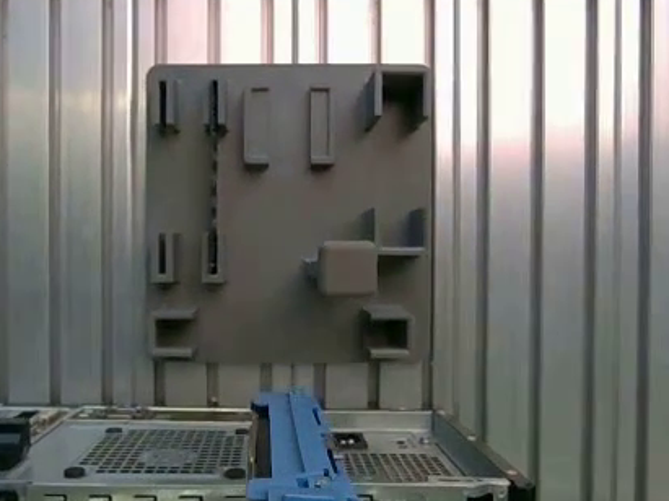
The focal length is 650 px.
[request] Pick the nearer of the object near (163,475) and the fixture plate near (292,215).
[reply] the object near (163,475)
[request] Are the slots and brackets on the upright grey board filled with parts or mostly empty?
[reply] They are mostly empty.
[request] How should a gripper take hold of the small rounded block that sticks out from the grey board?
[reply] Close the fingers gently on its opposite sides and keep clear of the nearby brackets.
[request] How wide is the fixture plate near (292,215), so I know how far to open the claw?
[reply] 200 millimetres
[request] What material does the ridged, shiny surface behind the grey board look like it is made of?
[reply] Metal
